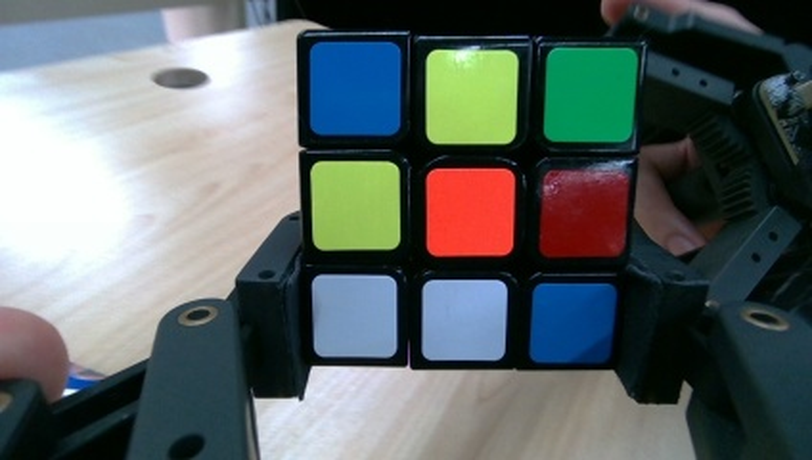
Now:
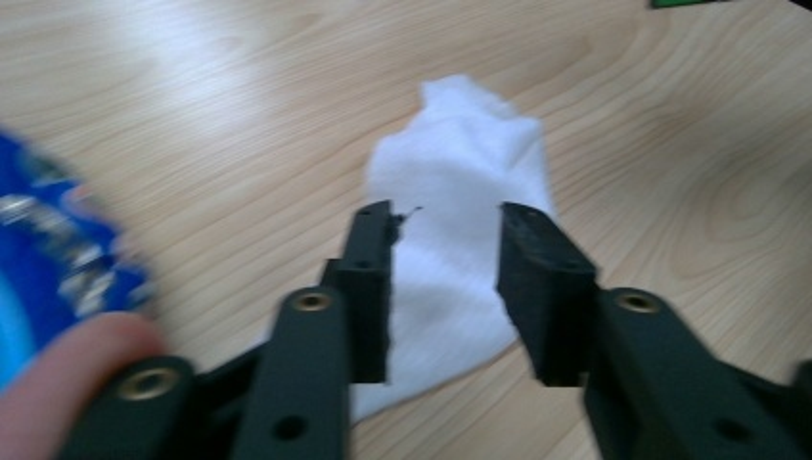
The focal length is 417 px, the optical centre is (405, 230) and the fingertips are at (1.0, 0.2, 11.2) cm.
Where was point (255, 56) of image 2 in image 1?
[171, 228]
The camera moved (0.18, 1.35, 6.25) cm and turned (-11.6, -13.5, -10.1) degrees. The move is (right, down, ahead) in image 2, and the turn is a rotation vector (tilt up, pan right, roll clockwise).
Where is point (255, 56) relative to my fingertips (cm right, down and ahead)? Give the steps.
Match in image 1: (171, 228)
Lens distortion: small
Corrected for the turn = (171, 228) rotated by (11.6, 13.5, 10.1) degrees = (293, 116)
Shift in y = 116 - 56 = 60 px
Pixels from centre = 116 - 230 = -114 px
Depth = (focal length × move down - pixels from centre × move ahead) / shift = (417 × 1.35 - (-114) × 6.25) / 60 = (562.95 - (-712.5)) / 60 = 1275.45 / 60 = 21.3 cm
Right of the camera = (x - centre x) × depth / focal length = (255 - 405) × 21.3 / 417 = -7.7 cm
Down from the camera = (y - centre y) × depth / focal length = (56 - 230) × 21.3 / 417 = -8.9 cm
From the fingertips = (right, down, depth) - fingertips = (-7.7, -8.9, 21.3) - (1.0, 0.2, 11.2) = (-8.7, -9.1, 10.1) cm
If I closed now, would that point be between the fingertips? no
